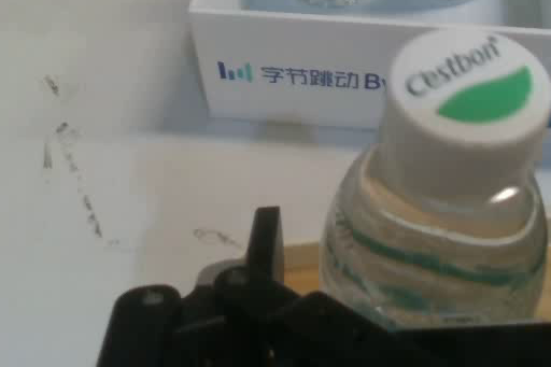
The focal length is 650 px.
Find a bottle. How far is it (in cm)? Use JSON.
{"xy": [436, 233], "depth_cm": 13.6}
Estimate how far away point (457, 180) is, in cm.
12.2
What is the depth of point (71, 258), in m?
0.321
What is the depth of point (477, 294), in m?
0.145
